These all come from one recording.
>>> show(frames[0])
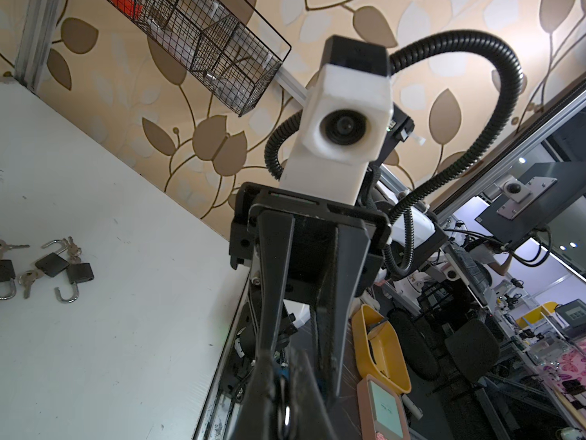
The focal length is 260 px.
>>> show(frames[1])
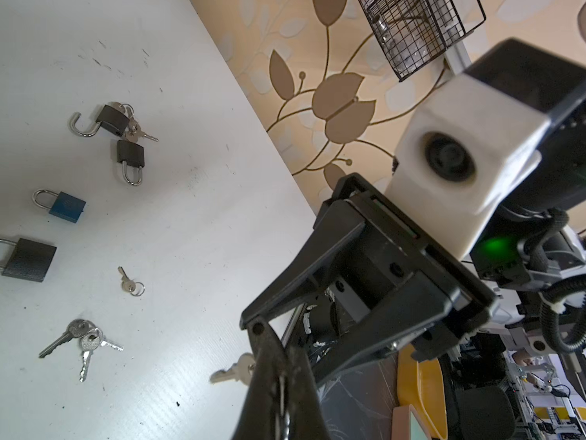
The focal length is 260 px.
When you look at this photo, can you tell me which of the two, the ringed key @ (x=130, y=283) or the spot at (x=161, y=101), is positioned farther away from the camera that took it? the spot at (x=161, y=101)
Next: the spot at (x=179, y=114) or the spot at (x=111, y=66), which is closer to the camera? the spot at (x=111, y=66)
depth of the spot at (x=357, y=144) approximately 663 millimeters
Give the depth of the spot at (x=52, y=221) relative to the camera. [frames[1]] approximately 261 millimeters
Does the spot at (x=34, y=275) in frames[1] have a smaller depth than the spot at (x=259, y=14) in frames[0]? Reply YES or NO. YES
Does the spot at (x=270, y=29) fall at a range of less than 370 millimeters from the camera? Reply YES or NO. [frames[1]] NO
